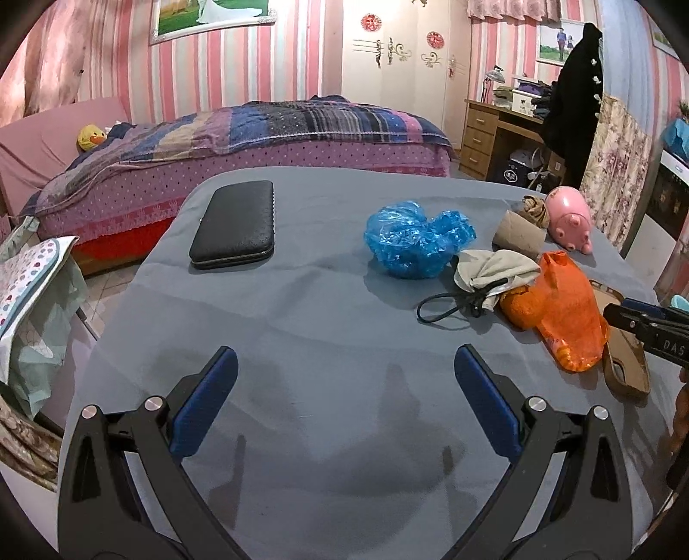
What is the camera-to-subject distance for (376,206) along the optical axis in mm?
300

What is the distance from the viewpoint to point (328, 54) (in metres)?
2.054

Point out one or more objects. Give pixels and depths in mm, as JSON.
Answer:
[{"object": "black wallet case", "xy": [235, 224], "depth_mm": 243}, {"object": "bed", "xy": [259, 142], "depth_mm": 873}, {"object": "cardboard tube", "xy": [517, 235], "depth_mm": 234}, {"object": "orange plastic bag", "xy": [569, 310], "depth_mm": 164}, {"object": "crumpled brown paper wad", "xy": [536, 209], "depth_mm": 281}, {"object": "blue-grey table", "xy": [302, 328], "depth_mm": 172}]

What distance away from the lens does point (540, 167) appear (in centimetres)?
159.2

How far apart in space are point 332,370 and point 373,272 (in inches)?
3.73

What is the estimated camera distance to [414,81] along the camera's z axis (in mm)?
2111

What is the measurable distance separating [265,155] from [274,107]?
600 millimetres

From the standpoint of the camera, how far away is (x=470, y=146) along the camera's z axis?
2.096m

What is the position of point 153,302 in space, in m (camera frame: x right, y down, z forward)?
(-0.158, 0.024, 0.178)

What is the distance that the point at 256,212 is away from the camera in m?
0.261

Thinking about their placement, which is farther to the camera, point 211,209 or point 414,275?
point 211,209

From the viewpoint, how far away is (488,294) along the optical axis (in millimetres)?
176

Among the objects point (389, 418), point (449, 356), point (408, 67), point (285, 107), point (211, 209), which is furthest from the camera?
point (408, 67)

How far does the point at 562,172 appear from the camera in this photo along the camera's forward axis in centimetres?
130.3

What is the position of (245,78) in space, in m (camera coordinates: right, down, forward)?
(-1.020, -2.018, 2.064)

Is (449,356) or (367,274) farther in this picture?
(367,274)

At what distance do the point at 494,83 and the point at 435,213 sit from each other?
2846mm

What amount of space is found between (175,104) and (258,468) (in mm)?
3100
